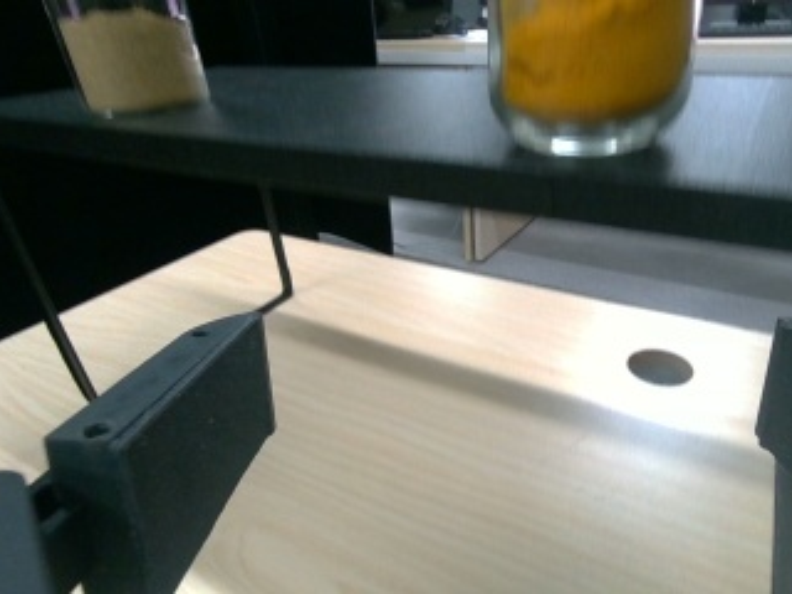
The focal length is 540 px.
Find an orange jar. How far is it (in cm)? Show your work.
Location: (595, 65)
Opposite edges: (491, 79), (689, 79)
Span in the image = 689 - 491 = 198 px
Physical span ≈ 5.4 cm
Depth = focal length · physical span / span in the image = 540 · 5.4 / 198 = 14.7 cm
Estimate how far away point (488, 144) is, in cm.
16.9
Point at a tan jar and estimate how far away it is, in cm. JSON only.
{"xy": [129, 50], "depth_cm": 24.2}
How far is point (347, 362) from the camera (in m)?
0.390
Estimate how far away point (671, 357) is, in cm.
38.3
